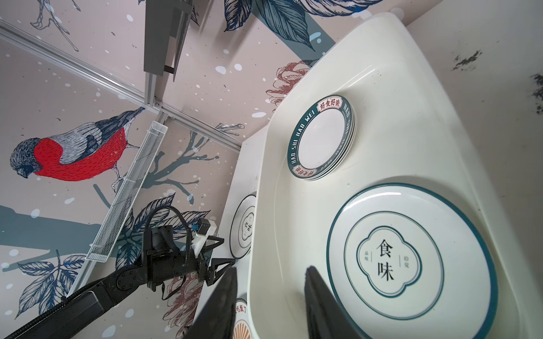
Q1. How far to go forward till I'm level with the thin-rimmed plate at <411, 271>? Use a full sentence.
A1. The forward distance from the fingertips along the gripper's axis to the thin-rimmed plate at <411, 271> is 8.1 cm.

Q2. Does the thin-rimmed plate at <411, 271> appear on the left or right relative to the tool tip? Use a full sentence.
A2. Relative to my fingers, the thin-rimmed plate at <411, 271> is on my right.

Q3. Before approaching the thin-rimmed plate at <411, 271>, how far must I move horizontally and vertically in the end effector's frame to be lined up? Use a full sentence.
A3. To center the thin-rimmed plate at <411, 271> on the tool axis, the gripper moves 16.4 cm to the right and 11.1 cm down.

